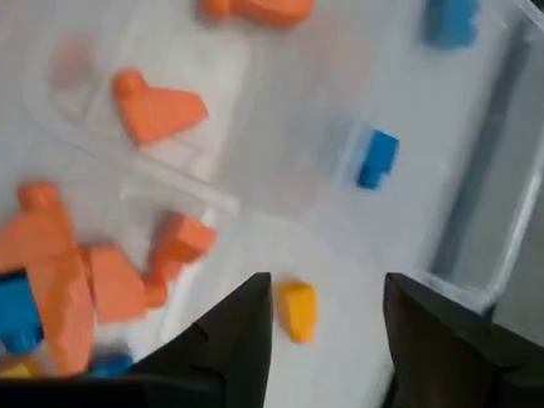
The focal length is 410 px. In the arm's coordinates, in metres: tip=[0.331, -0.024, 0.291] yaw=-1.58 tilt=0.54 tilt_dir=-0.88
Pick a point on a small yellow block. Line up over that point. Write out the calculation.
Small yellow block: at (296, 309)
Spot straight below the gripper: (176, 244)
Offset right in the picture ~ 0.122 m
Offset up in the picture ~ -0.070 m
Picture right, in the arm's axes = (cos(yaw), sin(yaw)) = (cos(-1.58), sin(-1.58)) = (-0.009, -1.000)
Picture up, in the arm's axes = (-sin(yaw), cos(yaw)) = (1.000, -0.009)
Move = offset right * picture right + offset up * picture up = 0.122 * (-0.009, -1.000) + (-0.070) * (1.000, -0.009) = (-0.071, -0.121) m
Goal = tip + move = (0.331, -0.024) + (-0.071, -0.121) = (0.260, -0.145) m
Distance to move = sqrt((-0.071)**2 + (-0.121)**2) = 0.140 m
Lined up to begin with (within 0.02 m)? 0.140 >= 0.02, so no
